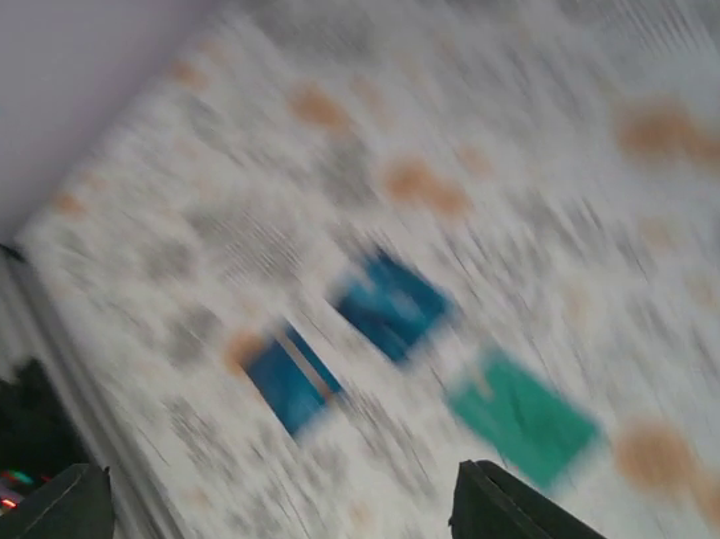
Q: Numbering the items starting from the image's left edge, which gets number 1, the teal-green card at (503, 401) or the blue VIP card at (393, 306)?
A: the blue VIP card
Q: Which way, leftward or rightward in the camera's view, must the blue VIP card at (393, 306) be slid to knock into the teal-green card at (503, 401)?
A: rightward
